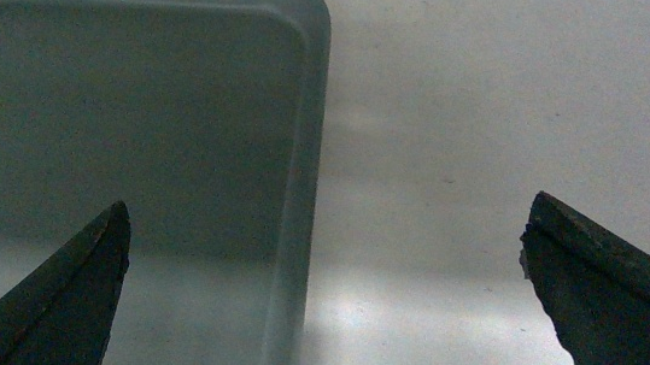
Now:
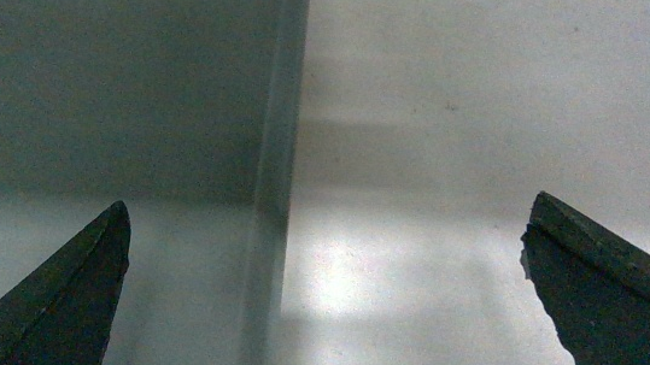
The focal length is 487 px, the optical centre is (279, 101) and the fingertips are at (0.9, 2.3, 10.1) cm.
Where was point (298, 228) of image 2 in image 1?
[316, 284]
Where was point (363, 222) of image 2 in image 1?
[372, 282]
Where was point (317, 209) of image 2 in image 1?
[332, 268]
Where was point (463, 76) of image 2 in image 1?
[459, 153]
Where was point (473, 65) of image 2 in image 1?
[467, 144]
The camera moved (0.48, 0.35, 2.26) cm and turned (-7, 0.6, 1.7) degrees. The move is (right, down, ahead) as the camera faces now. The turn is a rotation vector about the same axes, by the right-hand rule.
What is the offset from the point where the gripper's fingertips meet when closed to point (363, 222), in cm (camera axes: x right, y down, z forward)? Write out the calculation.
In image 1: (372, 282)
Lens distortion: small
With the camera's turn undone = (372, 282) rotated by (7, -0.6, -1.7) degrees = (368, 214)
Shift in y = 214 - 222 = -8 px, too small to triangulate
Depth ~ 12.6 cm
Right of the camera = (x - centre x) * depth / focal length = (363 - 279) * 12.6 / 487 = 2.2 cm
Down from the camera = (y - centre y) * depth / focal length = (222 - 101) * 12.6 / 487 = 3.1 cm
From the fingertips = (right, down, depth) - fingertips = (2.2, 3.1, 12.6) - (0.9, 2.3, 10.1) = (1.3, 0.8, 2.5) cm
If I closed now, would that point be between the fingertips? no
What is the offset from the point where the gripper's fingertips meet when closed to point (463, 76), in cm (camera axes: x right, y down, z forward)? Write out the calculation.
In image 1: (459, 153)
Lens distortion: small, but there's too little parallax to triangulate reliably
Depth ~ 14.7 cm
Right of the camera = (x - centre x) * depth / focal length = (463 - 279) * 14.7 / 487 = 5.6 cm
Down from the camera = (y - centre y) * depth / focal length = (76 - 101) * 14.7 / 487 = -0.8 cm
From the fingertips = (right, down, depth) - fingertips = (5.6, -0.8, 14.7) - (0.9, 2.3, 10.1) = (4.7, -3.1, 4.6) cm
If I closed now, would that point be between the fingertips? no
